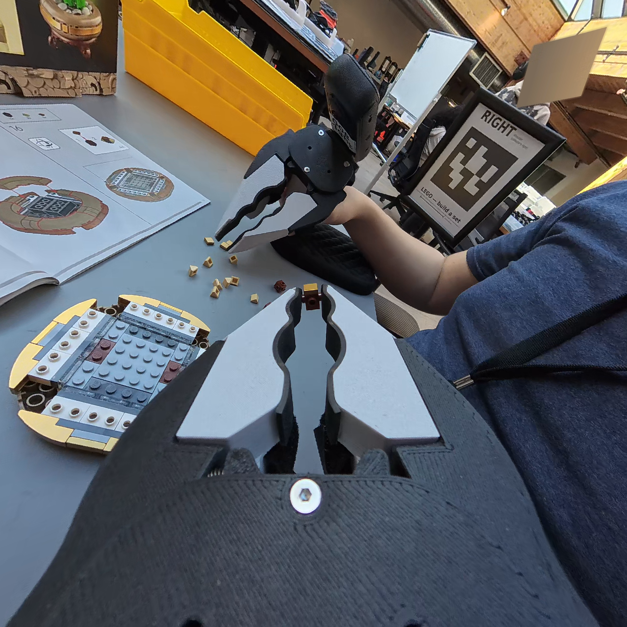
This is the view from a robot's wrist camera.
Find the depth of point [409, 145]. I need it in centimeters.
341.4 centimeters.
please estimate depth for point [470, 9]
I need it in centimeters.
487.7 centimeters.
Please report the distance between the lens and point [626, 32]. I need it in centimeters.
405.8 centimeters.
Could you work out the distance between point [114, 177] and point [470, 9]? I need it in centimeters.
781.2 centimeters.
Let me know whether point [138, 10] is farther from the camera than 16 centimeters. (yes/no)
Yes.
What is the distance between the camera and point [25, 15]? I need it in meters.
0.234 meters.
